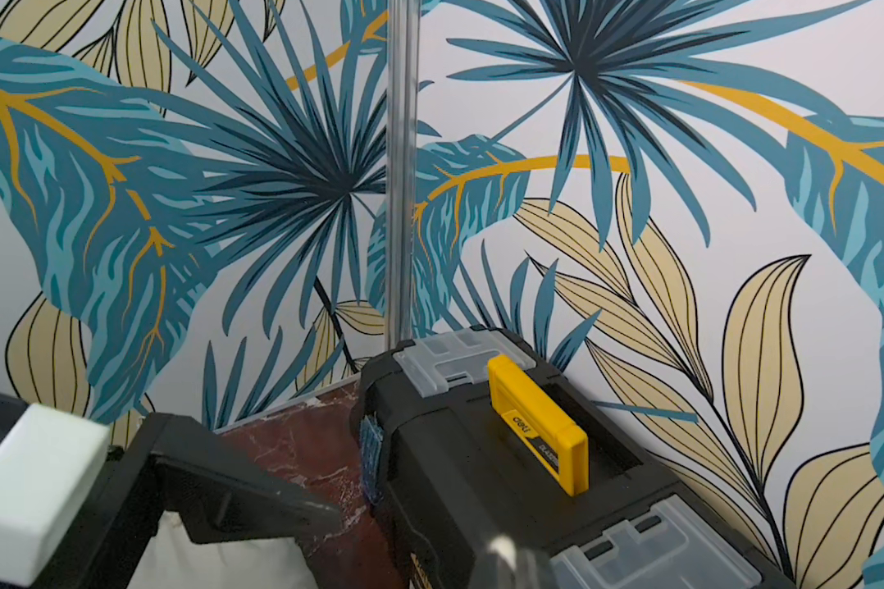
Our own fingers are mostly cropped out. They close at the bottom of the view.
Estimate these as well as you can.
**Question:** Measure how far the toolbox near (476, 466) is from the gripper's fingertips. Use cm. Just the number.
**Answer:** 36.7

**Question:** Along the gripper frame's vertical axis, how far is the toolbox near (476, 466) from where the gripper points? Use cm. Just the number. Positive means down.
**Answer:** 24.7

